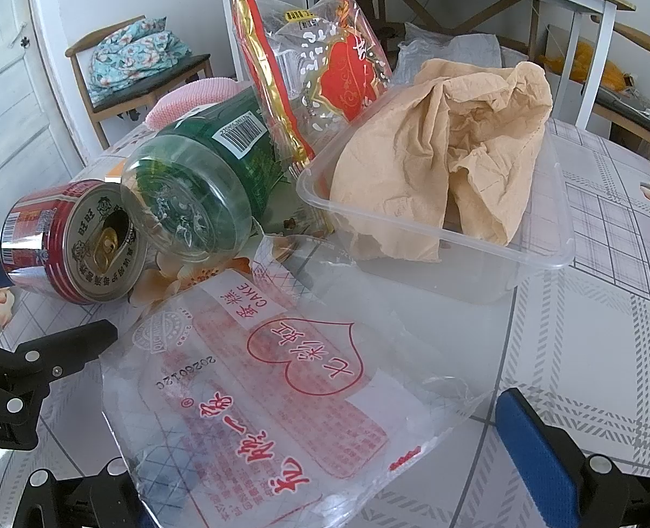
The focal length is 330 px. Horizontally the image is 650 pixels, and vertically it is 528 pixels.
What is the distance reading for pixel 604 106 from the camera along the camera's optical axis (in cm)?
63.2

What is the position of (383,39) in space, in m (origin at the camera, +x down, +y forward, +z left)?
(-0.892, 1.067, -0.201)

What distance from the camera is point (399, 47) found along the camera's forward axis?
998mm

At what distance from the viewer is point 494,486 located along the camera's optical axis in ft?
0.269

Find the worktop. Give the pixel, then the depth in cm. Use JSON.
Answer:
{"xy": [605, 283], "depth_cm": 13.7}

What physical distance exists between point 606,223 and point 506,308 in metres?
0.131

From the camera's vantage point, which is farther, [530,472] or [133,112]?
[133,112]

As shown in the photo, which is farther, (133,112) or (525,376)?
(133,112)

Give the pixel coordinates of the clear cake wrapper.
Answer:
(275, 407)

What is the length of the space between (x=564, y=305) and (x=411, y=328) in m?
0.082

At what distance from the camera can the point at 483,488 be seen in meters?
0.082

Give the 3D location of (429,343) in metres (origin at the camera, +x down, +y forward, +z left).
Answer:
(0.031, 0.124, -0.041)

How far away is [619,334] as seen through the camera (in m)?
0.115

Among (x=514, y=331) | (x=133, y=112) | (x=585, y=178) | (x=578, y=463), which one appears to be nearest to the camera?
(x=578, y=463)

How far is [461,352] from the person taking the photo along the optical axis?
0.120 meters

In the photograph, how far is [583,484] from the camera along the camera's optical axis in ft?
0.151

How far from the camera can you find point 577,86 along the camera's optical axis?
0.958 meters

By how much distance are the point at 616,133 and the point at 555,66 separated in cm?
54.3

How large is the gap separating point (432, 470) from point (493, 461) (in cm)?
2.3
